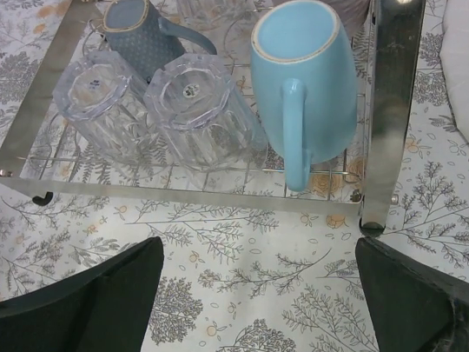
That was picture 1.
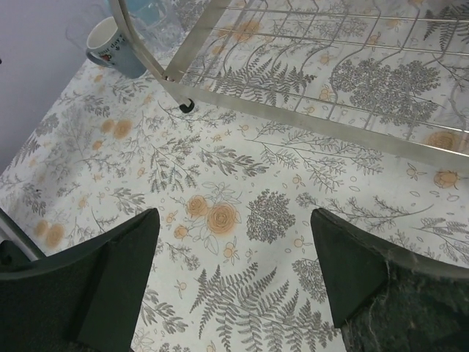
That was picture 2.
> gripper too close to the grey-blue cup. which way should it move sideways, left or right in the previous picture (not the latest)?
right
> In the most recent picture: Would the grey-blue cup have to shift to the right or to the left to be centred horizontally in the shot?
right
